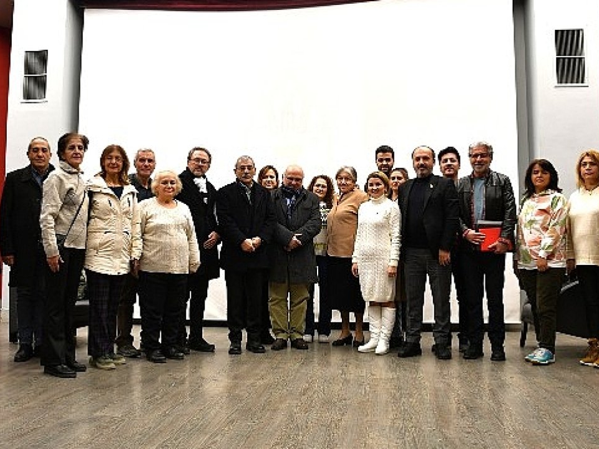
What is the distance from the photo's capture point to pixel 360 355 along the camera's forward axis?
399 cm

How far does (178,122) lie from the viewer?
6.66 metres

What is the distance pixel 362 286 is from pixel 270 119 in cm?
300

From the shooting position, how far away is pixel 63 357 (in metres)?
3.21

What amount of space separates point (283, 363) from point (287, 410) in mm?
1270

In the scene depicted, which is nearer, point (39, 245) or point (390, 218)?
point (39, 245)

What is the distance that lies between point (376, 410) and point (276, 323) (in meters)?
2.08

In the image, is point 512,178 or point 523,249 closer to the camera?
point 523,249

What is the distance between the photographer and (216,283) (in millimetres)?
6552

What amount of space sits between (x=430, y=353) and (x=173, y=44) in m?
4.56

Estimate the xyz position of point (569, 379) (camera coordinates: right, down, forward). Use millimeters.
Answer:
(1410, 810, 3114)

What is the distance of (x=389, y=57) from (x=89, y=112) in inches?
133

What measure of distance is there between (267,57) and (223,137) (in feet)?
3.36

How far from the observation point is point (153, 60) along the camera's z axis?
6.75m

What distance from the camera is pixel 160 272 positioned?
3.71 metres

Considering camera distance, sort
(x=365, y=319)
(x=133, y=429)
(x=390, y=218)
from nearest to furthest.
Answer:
1. (x=133, y=429)
2. (x=390, y=218)
3. (x=365, y=319)

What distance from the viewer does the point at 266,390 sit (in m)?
2.77

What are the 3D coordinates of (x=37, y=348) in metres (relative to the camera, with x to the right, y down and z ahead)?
(-1.66, 0.79, 3.83)

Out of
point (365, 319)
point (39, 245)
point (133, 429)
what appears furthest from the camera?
point (365, 319)

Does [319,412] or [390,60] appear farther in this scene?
[390,60]

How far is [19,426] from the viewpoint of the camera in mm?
2107

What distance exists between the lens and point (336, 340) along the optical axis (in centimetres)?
471

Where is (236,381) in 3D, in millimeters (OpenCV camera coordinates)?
(-314, 786, 3006)
